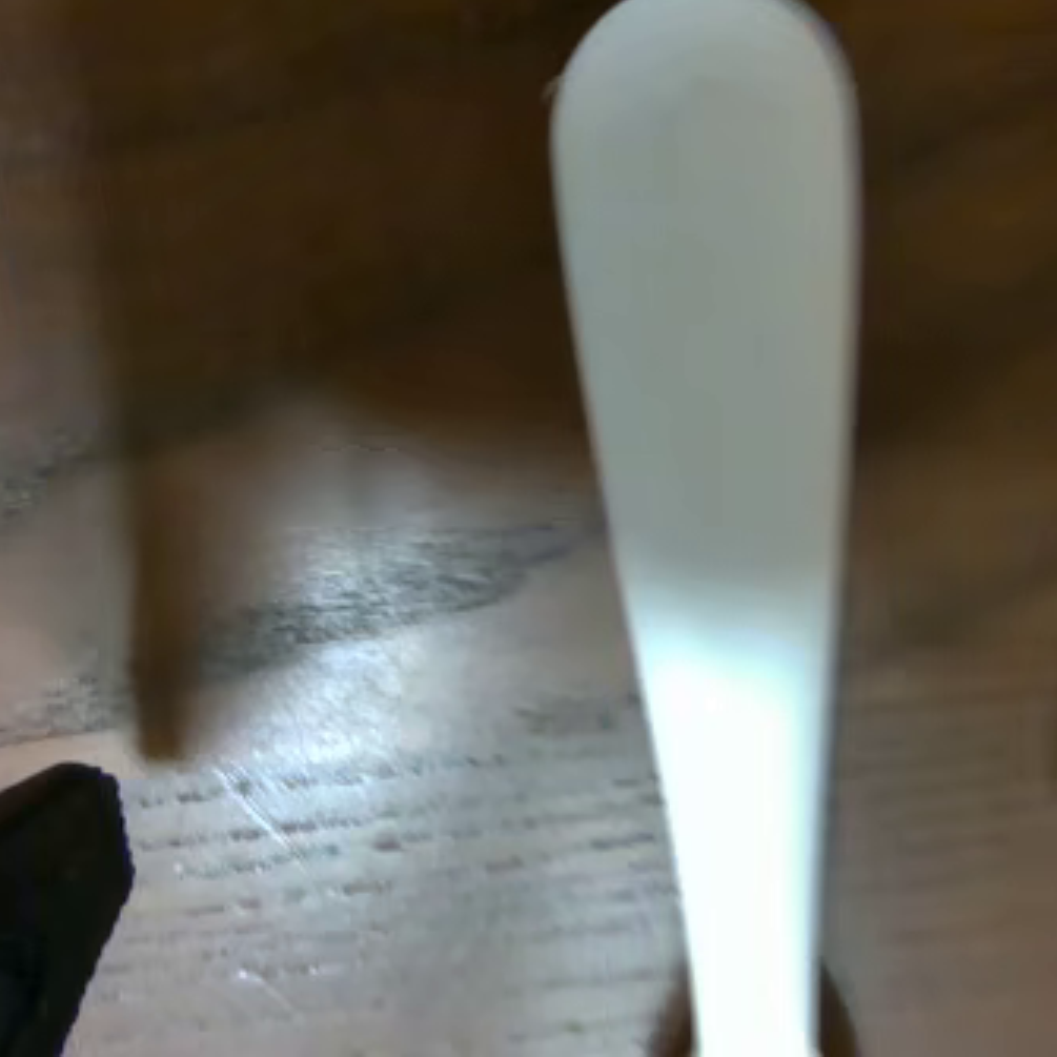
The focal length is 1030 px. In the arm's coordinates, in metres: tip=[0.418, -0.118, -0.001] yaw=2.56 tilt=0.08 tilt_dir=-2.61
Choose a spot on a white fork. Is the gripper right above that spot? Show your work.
White fork: pixel (705, 105)
Going straight down, the gripper lands at: (588, 791)
Gap right in the image: about 0.008 m
Gap up in the image: about 0.066 m
Image right, in the arm's axes = (cos(yaw), sin(yaw)) = (cos(2.56), sin(2.56)) = (-0.836, 0.549)
Image up, in the arm's axes = (-sin(yaw), cos(yaw)) = (-0.549, -0.836)
Move = gap right * image right + gap up * image up = 0.008 * (-0.836, 0.549) + 0.066 * (-0.549, -0.836) = (-0.043, -0.051) m
Target = tip + move = (0.418, -0.118) + (-0.043, -0.051) = (0.375, -0.169) m
Distance to move = sqrt((-0.043)^2 + (-0.051)^2) = 0.067 m
Lined up (within 0.02 m)? 0.067 >= 0.02, so no
